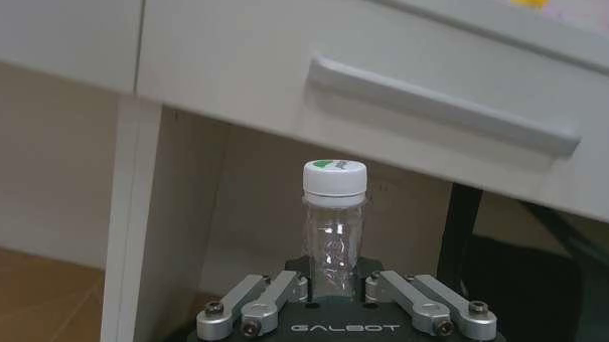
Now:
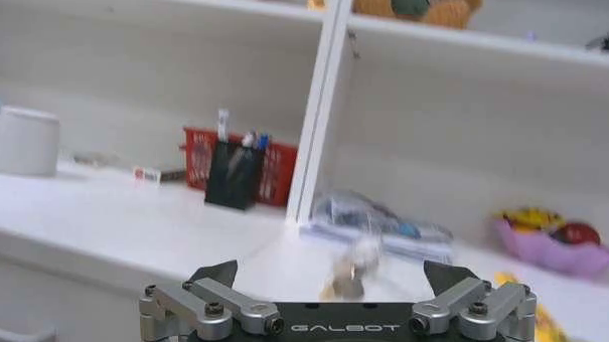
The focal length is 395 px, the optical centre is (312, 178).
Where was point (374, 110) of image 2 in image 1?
out of view
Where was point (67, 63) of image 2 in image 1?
out of view
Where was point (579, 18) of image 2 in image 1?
out of view
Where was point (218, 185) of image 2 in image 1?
out of view
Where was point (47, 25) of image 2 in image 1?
out of view
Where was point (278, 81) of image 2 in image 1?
out of view
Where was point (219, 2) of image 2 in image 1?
out of view
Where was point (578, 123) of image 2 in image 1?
out of view
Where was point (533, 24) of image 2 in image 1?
out of view
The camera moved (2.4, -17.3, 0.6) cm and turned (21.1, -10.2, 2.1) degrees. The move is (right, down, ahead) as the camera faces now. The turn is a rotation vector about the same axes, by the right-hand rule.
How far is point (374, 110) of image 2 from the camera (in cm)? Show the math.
Same point in image 1: out of view, so can't triangulate
Depth ≈ 85.7 cm
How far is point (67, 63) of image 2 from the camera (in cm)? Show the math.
Same point in image 1: out of view, so can't triangulate
Depth ≈ 97.6 cm
